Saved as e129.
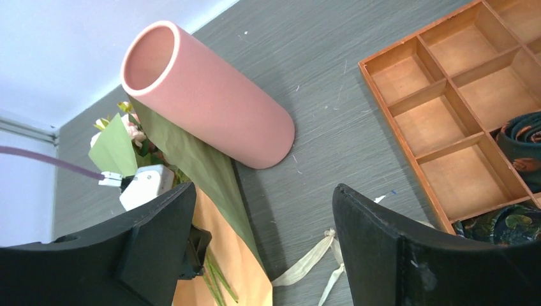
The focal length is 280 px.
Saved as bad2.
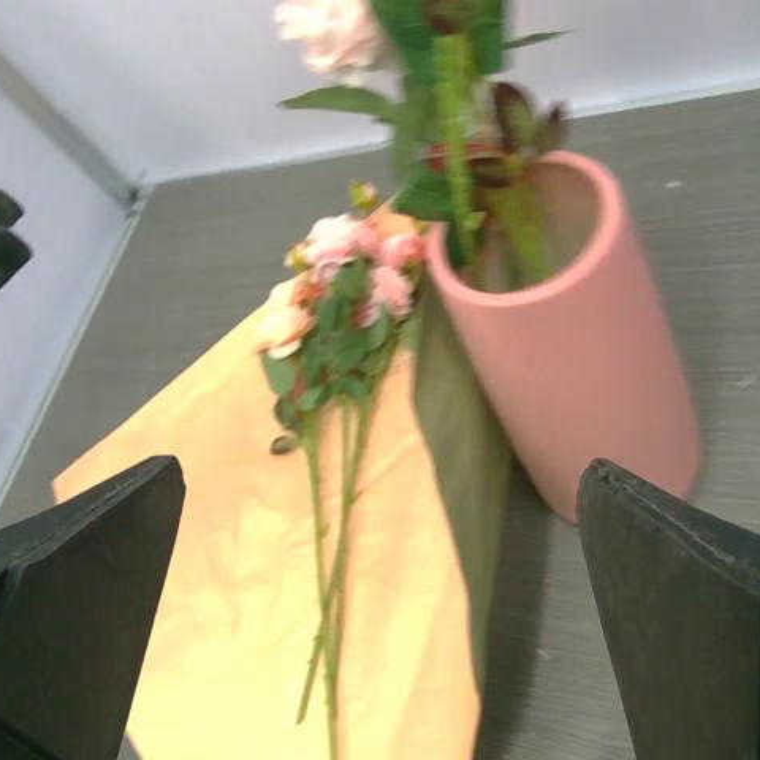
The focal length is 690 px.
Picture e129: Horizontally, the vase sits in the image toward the left.
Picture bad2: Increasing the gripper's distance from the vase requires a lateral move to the left.
